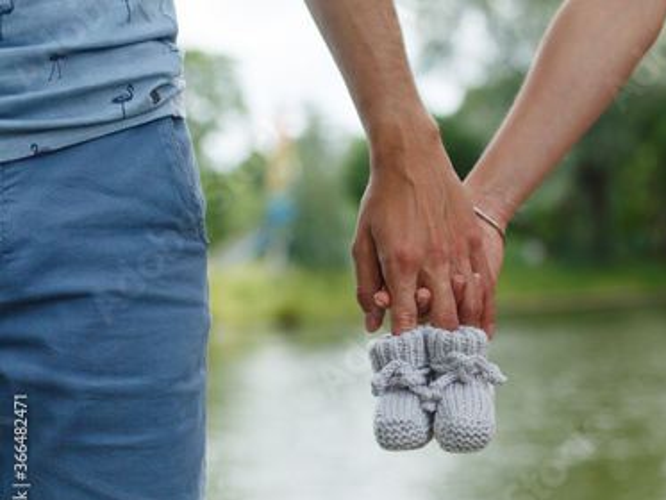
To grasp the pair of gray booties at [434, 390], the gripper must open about 0.11 m.
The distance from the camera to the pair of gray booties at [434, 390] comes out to 1.46 m.
